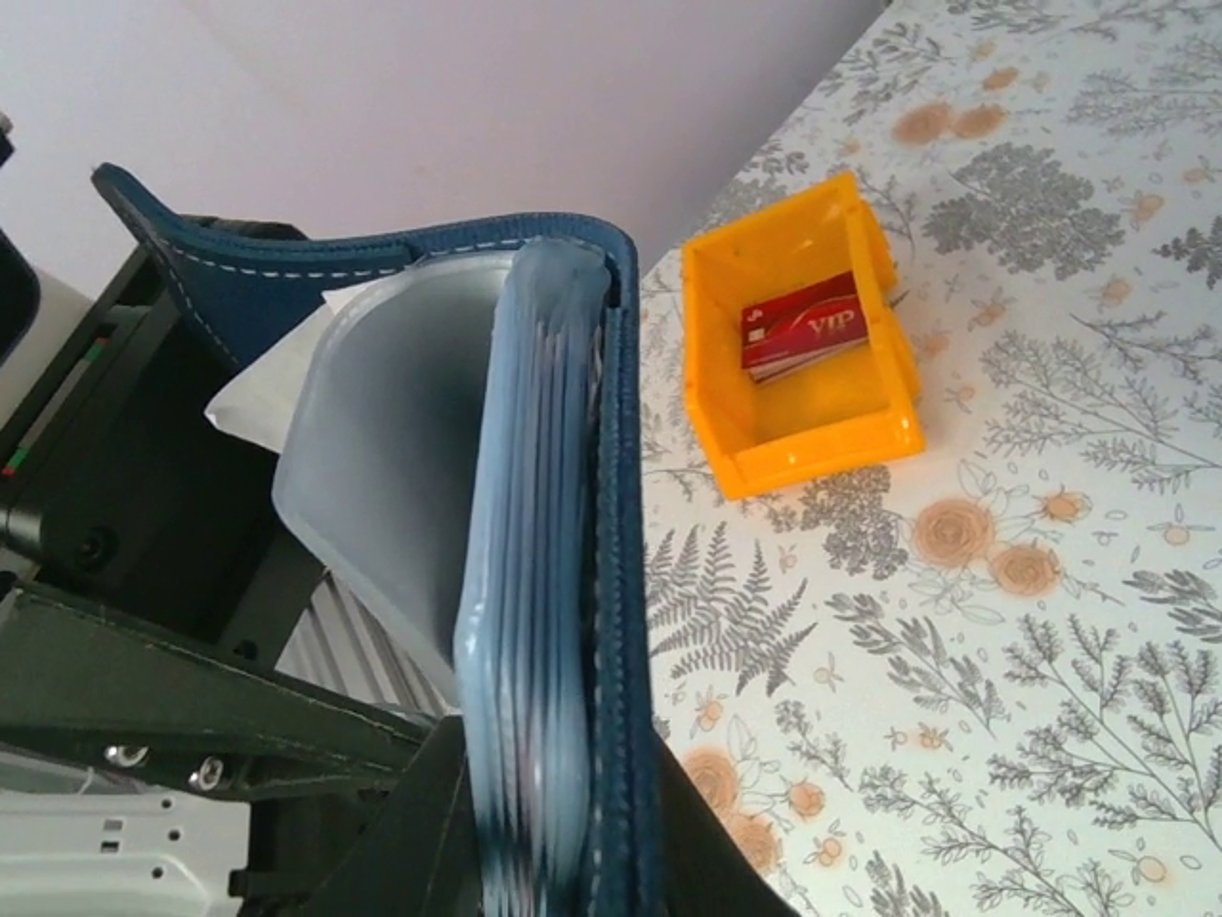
Operator: Am I right that the orange bin is wider than 5.2 centimetres? (Y/N)
Robot: Y
Operator: Depth to the orange bin, please.
Robot: 48.9 centimetres
